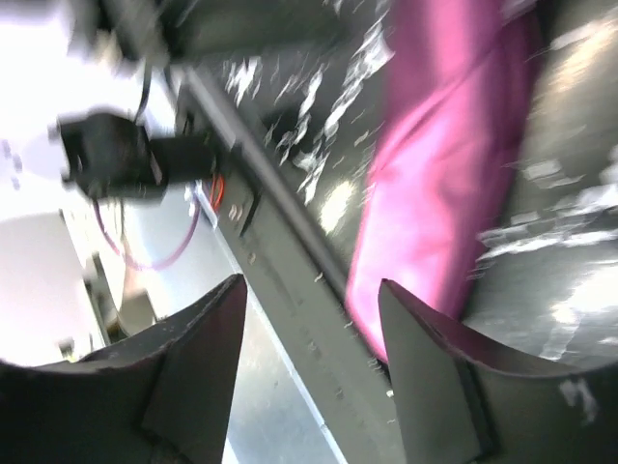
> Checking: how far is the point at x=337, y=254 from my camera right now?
31.5 cm
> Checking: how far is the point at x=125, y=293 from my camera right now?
111.2 cm
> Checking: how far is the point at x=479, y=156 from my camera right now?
18.7 cm
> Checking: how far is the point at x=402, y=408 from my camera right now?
10.7 cm
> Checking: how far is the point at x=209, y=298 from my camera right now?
11.7 cm
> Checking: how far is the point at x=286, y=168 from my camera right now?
34.4 cm
